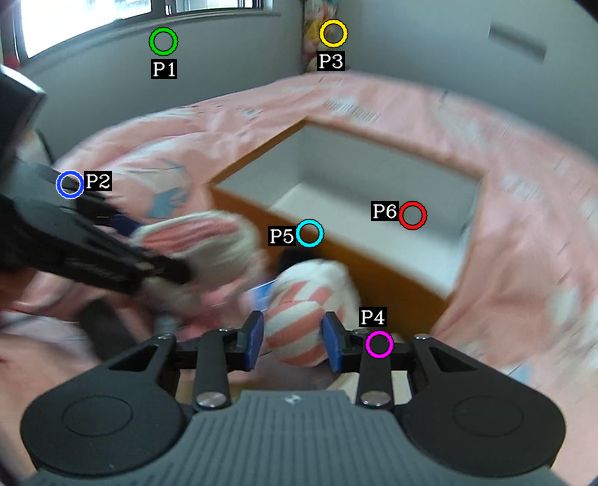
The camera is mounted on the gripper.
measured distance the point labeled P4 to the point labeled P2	24.0 centimeters
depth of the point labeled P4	8.7 centimeters
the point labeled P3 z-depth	171.9 centimeters
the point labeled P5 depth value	26.0 centimeters
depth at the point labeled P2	16.6 centimeters
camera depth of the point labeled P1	106.7 centimeters
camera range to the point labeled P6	42.0 centimeters
